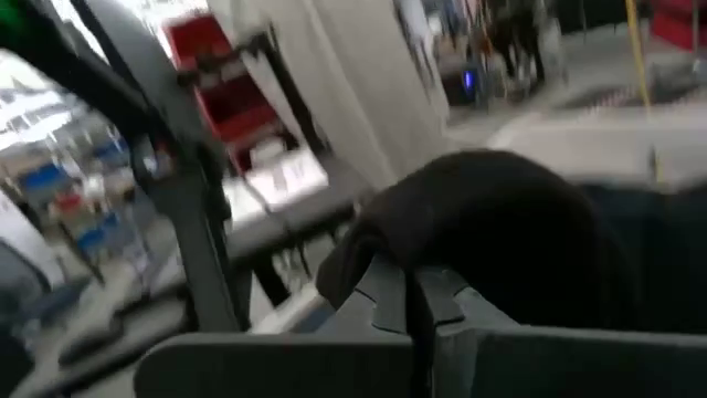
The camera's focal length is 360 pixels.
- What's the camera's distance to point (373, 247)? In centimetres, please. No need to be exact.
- 10 cm
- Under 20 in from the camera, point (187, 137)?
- Yep
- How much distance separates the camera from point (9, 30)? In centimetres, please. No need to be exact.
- 24 cm
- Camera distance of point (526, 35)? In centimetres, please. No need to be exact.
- 375 cm
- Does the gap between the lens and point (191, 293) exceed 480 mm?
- Nope
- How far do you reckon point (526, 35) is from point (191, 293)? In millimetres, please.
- 4307 mm
